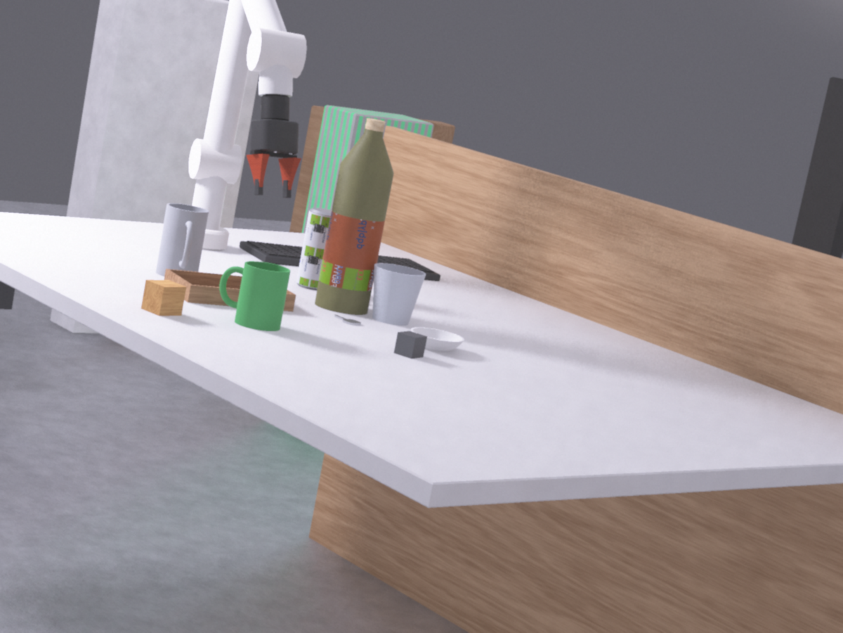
### What's the straight distance from the cup near (395, 292) over to the spot at (114, 278) (cm)? Leave out the unit.
44

### Depth reading at the cup near (395, 292) (cm)? Leave out the unit.
289

### How much distance separates the camera from the block near (163, 297) (cm)? Leave out the unit.
263

### Is the cube near (410, 344) nearer to the point the photo was taken from than the spot at (273, 257)? True or false?
True

